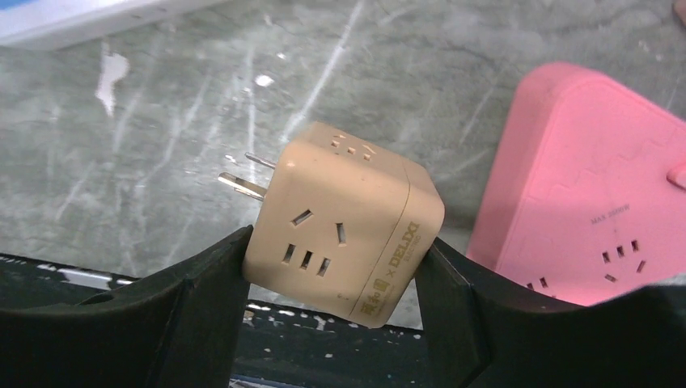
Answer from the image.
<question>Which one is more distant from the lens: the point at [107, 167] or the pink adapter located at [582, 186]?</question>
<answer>The point at [107, 167].</answer>
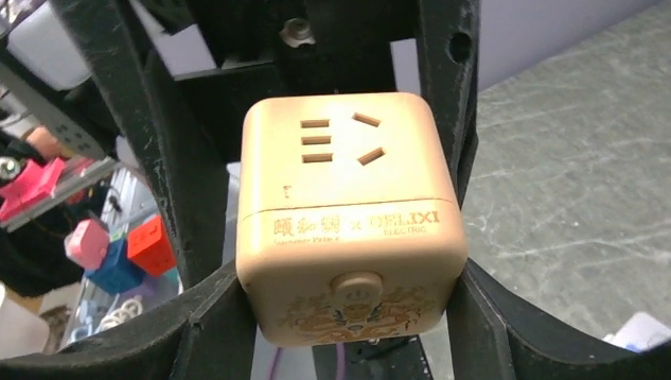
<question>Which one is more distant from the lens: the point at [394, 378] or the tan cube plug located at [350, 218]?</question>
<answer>The point at [394, 378].</answer>
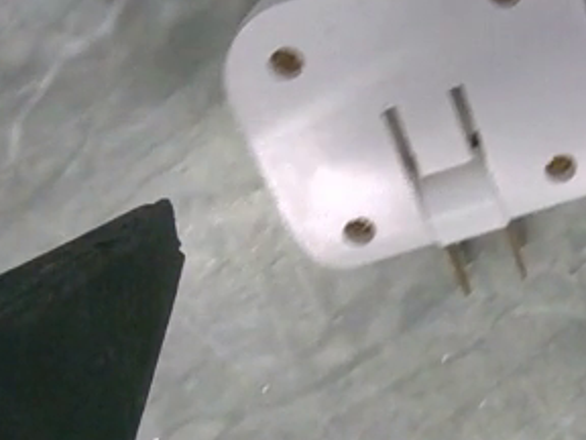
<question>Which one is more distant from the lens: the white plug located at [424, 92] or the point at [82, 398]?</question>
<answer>The white plug located at [424, 92].</answer>
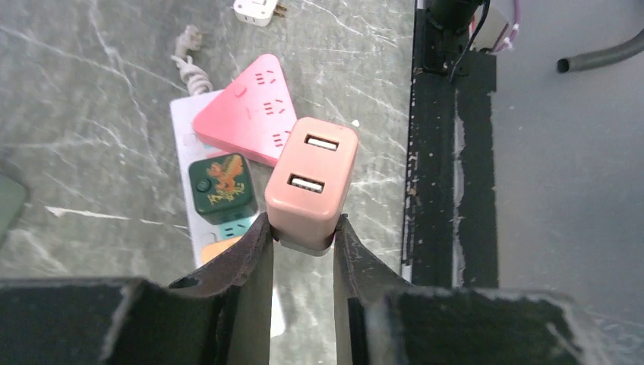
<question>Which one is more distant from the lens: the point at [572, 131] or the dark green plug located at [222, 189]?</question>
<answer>The point at [572, 131].</answer>
